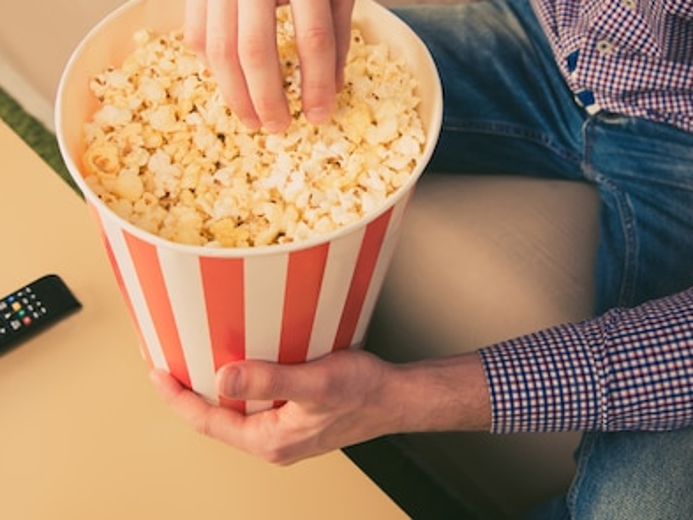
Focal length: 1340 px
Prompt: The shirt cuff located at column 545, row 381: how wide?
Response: About 7.0 cm.

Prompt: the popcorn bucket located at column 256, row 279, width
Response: About 22.5 cm.

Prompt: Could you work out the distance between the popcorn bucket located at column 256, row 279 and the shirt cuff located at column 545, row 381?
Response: About 22.8 cm.

